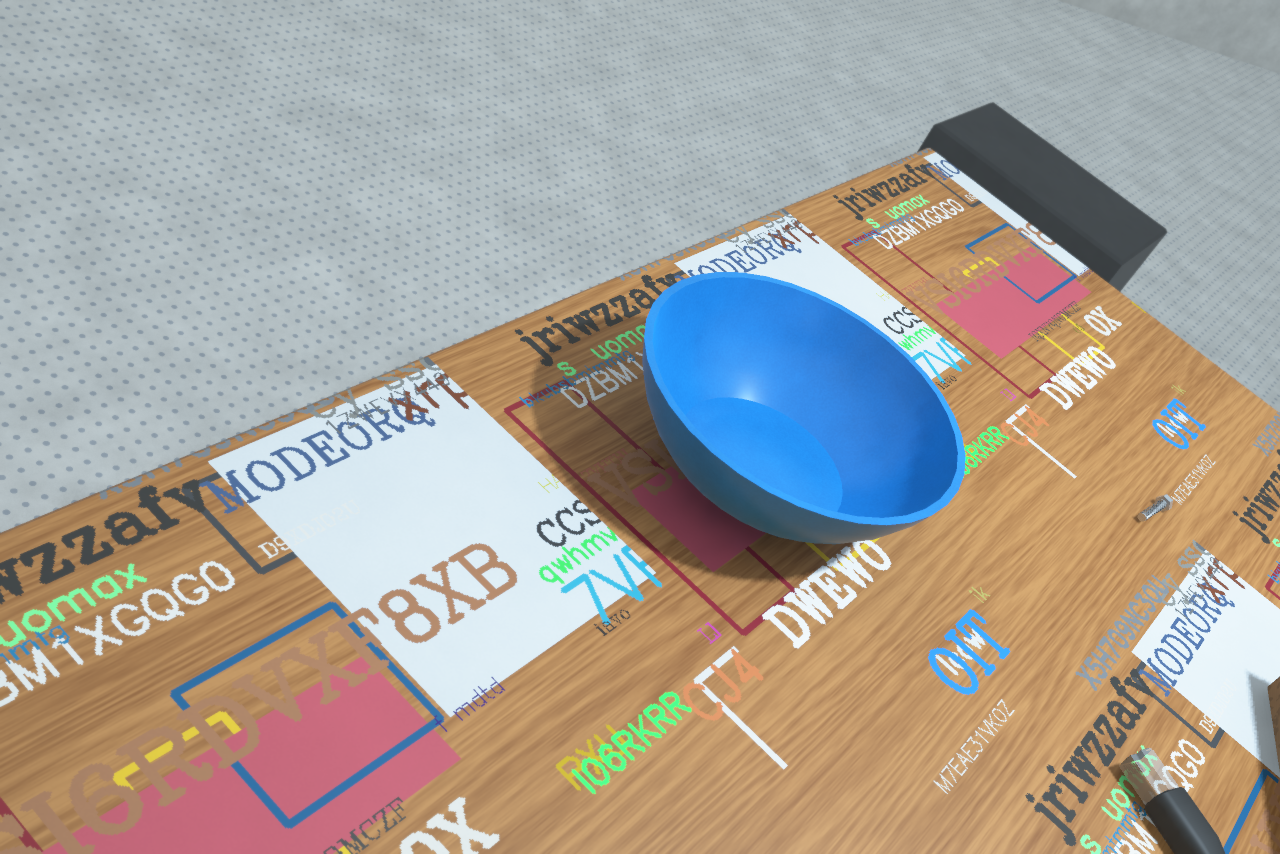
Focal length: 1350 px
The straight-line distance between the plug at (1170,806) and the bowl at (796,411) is 7.3 inches.
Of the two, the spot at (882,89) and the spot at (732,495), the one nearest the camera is the spot at (732,495).
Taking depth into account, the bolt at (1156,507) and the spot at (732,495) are 9.1 inches apart.
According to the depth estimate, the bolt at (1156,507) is 22.2 inches from the camera.
